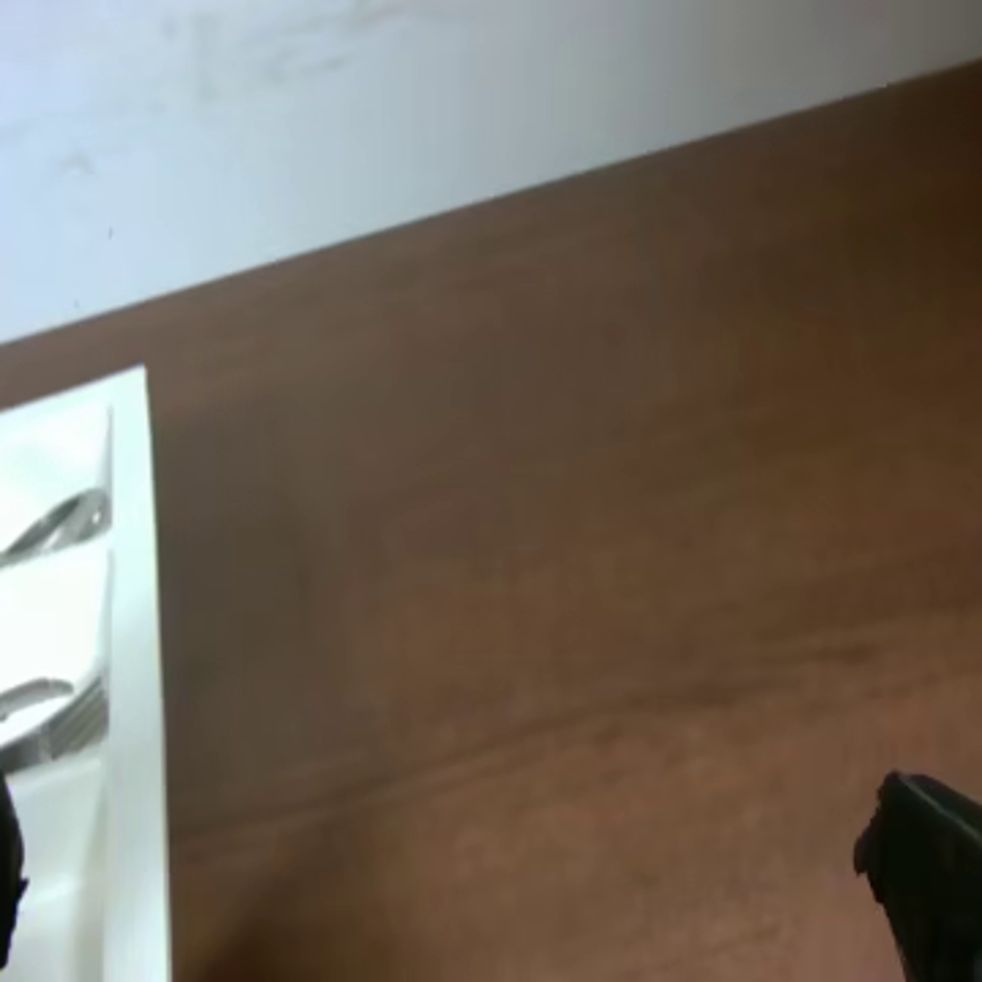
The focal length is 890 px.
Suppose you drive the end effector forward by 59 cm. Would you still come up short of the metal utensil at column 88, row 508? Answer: No
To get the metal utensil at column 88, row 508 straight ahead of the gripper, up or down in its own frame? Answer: down
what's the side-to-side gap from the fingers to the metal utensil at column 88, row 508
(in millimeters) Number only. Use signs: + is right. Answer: -166
